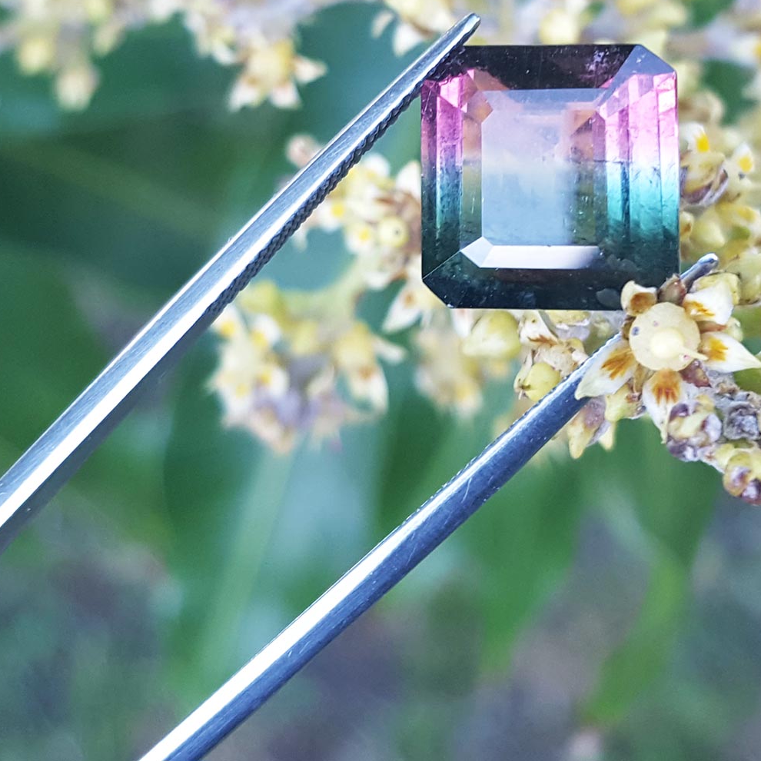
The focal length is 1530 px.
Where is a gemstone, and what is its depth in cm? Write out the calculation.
Position in the image: (549, 174)
Edge pixels: (463, 306), (633, 44)
Apparent span = sqrt((633 - 463)**2 + (306 - 44)**2) = 312 px
Actual span ~ 1.3 cm
Depth = focal length * actual span / apparent span = 1530 * 1.3 / 312 = 6.4 cm
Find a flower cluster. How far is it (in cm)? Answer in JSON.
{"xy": [296, 366], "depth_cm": 8.8}
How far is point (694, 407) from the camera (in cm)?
6.1
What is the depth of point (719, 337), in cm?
6.1
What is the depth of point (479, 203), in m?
0.063
